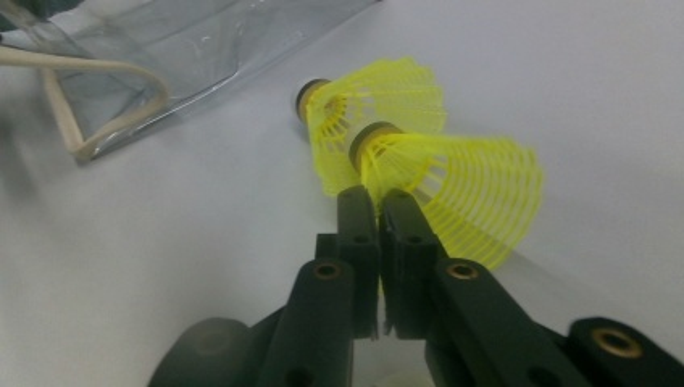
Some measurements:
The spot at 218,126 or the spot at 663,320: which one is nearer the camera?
the spot at 663,320

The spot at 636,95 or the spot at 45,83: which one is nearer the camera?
the spot at 636,95

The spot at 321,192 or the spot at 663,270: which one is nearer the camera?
the spot at 663,270

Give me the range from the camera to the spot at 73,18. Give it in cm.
36.2 cm

